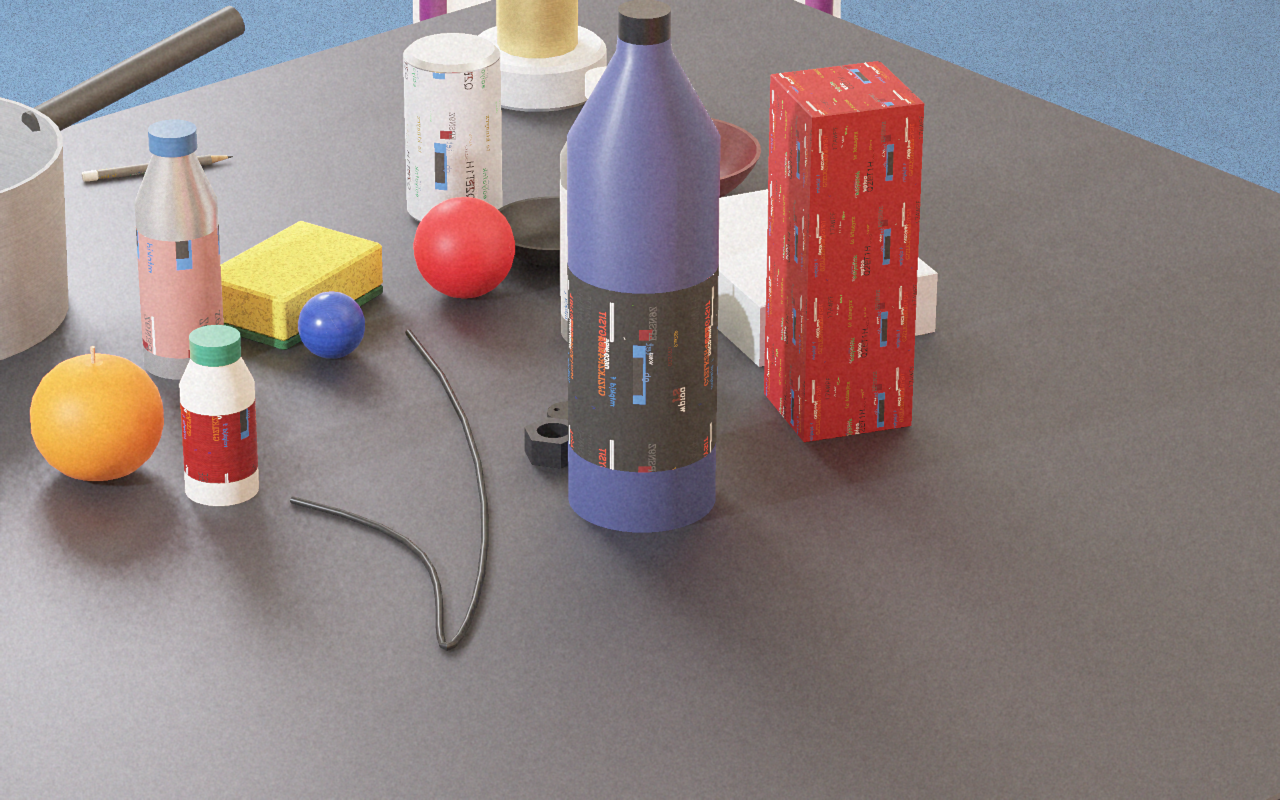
What's the length of the vector from the sponge located at 295,278 to the point at 8,198 in metres? 0.19 metres.
At what distance from the camera does the box located at 842,249 appear in metres? 2.36 metres.
What is the distance between the point at 94,333 and the bottle located at 642,288, measured point to point in metres? 0.47 metres.
